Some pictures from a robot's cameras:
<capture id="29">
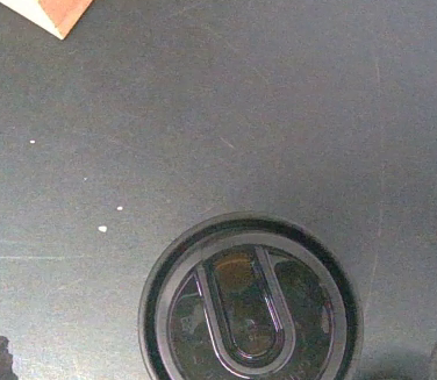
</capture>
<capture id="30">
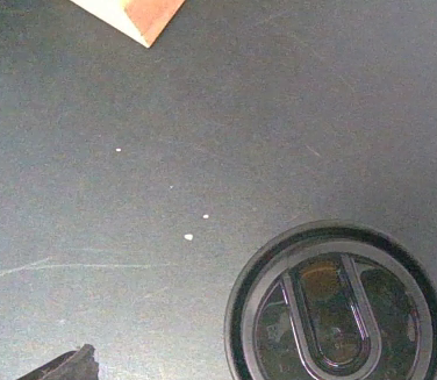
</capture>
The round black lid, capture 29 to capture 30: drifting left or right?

right

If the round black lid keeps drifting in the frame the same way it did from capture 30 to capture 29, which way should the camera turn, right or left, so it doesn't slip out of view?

left

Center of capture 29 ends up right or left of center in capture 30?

right

